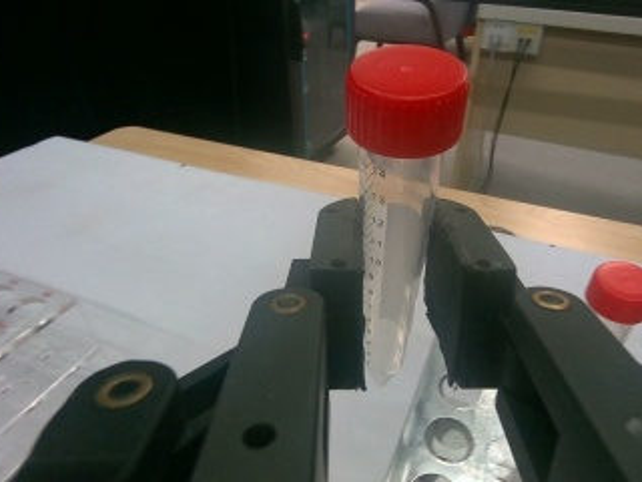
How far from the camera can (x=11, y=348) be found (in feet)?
0.696

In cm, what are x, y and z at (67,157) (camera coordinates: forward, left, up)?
(53.1, 29.2, 9.6)

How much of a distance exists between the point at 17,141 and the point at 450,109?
1.249 m

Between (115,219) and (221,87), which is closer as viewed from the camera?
(115,219)

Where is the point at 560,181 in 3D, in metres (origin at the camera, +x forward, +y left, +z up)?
(1.810, -1.049, 0.259)

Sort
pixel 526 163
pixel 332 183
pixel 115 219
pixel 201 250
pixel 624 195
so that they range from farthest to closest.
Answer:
pixel 526 163 → pixel 624 195 → pixel 332 183 → pixel 115 219 → pixel 201 250

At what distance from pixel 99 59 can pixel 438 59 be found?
1.329 metres

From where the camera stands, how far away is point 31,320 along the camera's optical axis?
8.77 inches

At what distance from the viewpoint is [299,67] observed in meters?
1.533

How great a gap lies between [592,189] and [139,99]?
1.748 meters

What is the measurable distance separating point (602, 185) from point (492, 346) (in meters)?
2.095

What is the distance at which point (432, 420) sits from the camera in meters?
0.164

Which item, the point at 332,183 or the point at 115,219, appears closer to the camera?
the point at 115,219

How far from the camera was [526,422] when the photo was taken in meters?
0.071

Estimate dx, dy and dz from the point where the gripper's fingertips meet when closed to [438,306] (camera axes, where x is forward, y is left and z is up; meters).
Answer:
(-0.019, -0.006, -0.005)

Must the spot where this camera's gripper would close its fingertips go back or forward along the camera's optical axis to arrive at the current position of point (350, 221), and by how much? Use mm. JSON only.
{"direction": "back", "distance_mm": 17}

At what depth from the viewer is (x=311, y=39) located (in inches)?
62.11

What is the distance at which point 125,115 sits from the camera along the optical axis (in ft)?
4.242

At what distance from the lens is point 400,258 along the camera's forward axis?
8.9 centimetres

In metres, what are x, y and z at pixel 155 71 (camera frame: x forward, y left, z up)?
(1.298, 0.472, 0.488)

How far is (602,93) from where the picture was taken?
47.23 inches

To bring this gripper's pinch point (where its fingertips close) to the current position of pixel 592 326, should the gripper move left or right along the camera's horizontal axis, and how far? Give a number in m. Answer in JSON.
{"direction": "right", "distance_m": 0.023}

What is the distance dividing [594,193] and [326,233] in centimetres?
200.5

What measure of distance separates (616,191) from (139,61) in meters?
1.849

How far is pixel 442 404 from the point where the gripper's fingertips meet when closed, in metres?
0.086

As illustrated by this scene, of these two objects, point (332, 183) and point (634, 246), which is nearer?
point (634, 246)

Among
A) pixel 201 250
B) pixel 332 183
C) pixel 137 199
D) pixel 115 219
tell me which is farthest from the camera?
pixel 332 183
